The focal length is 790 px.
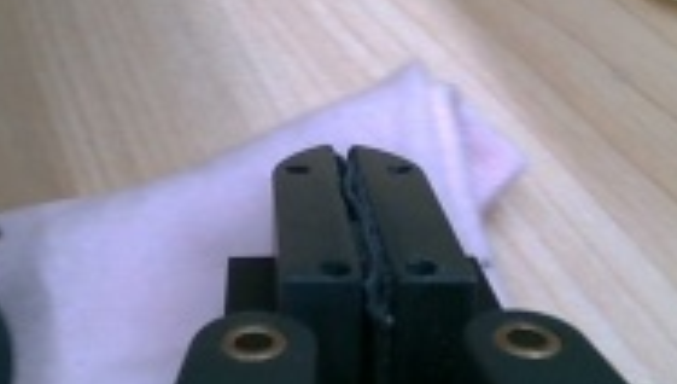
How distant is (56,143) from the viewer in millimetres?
137

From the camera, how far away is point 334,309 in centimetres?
6.8

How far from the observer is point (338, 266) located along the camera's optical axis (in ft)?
0.231

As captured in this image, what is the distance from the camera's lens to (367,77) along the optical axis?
153mm

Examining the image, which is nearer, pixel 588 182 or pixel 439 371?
pixel 439 371

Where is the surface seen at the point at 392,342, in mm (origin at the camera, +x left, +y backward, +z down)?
(-4, -68, 13)

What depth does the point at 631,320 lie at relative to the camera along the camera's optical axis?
13.6 cm

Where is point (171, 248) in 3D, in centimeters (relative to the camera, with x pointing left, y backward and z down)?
(2.0, -9.5, 0.7)

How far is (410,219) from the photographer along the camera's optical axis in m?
0.078

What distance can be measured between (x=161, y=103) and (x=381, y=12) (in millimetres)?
50

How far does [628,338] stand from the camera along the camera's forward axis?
13.4cm

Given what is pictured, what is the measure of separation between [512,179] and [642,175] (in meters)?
0.026

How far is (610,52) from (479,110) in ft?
0.109

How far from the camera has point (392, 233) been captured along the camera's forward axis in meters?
0.074

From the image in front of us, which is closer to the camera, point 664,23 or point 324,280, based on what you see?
point 324,280

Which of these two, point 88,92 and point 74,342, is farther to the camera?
point 88,92

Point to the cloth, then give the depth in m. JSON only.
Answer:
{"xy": [110, 284], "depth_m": 0.094}
